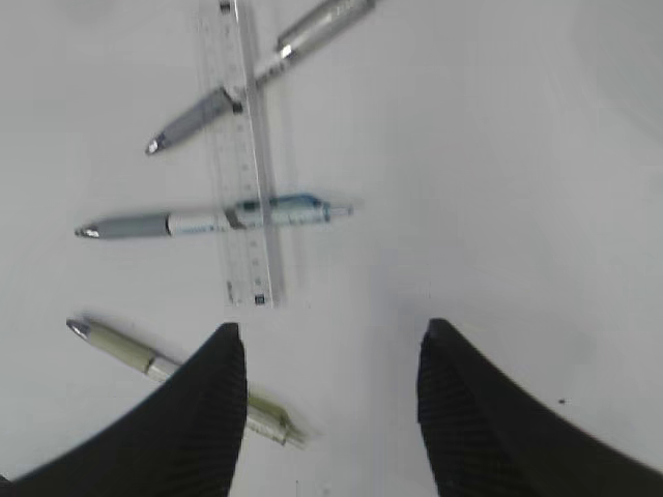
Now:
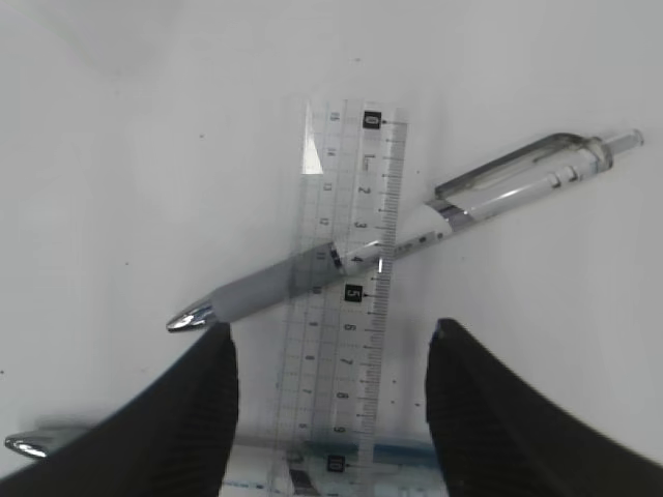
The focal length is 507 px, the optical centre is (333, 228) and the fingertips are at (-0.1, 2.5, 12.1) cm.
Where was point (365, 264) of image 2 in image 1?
[239, 92]
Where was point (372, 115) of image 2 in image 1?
[223, 3]
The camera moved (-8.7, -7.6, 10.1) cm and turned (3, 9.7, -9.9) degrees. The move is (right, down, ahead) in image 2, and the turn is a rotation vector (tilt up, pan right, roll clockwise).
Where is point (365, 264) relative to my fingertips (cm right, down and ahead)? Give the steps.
Same point in image 1: (239, 92)
Lens distortion: small
Without the rotation = (239, 92) rotated by (-3, -9.7, 9.9) degrees = (173, 93)
Parallax in x = 173 - 365 = -192 px
Pixels from centre = 173 - 333 = -160 px
Depth = (focal length * move right - pixels from centre * move ahead) / parallax = (507 * (-8.7) - (-160) * 10.1) / (-192) = (-4410.9 - (-1616)) / (-192) = -2794.9 / (-192) = 14.6 cm
Right of the camera = (x - centre x) * depth / focal length = (365 - 333) * 14.6 / 507 = 0.9 cm
Down from the camera = (y - centre y) * depth / focal length = (264 - 228) * 14.6 / 507 = 1.0 cm
From the fingertips = (right, down, depth) - fingertips = (0.9, 1.0, 14.6) - (-0.1, 2.5, 12.1) = (1.0, -1.5, 2.5) cm
If I closed now, would that point be between the fingertips? no
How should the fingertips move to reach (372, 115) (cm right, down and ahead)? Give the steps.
Same point in image 1: (223, 3)
Lens distortion: small
Without the rotation = (223, 3) rotated by (-3, -9.7, 9.9) degrees = (173, 1)
Parallax in x = 173 - 372 = -199 px
Pixels from centre = 173 - 333 = -160 px
Depth = (focal length * move right - pixels from centre * move ahead) / parallax = (507 * (-8.7) - (-160) * 10.1) / (-199) = (-4410.9 - (-1616)) / (-199) = -2794.9 / (-199) = 14.0 cm
Right of the camera = (x - centre x) * depth / focal length = (372 - 333) * 14.0 / 507 = 1.1 cm
Down from the camera = (y - centre y) * depth / focal length = (115 - 228) * 14.0 / 507 = -3.1 cm
From the fingertips = (right, down, depth) - fingertips = (1.1, -3.1, 14.0) - (-0.1, 2.5, 12.1) = (1.2, -5.6, 1.9) cm
If I closed now, would that point be between the fingertips? no
